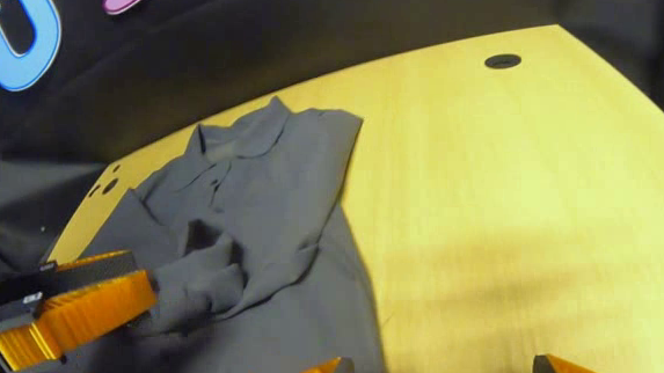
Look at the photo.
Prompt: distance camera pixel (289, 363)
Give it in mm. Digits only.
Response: 221

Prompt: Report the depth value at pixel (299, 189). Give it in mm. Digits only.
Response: 363

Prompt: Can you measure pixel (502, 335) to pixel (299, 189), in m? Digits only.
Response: 0.24

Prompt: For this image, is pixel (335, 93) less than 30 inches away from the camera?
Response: Yes

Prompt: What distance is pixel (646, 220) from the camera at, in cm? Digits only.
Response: 18

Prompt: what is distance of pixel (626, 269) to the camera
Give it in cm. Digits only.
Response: 17

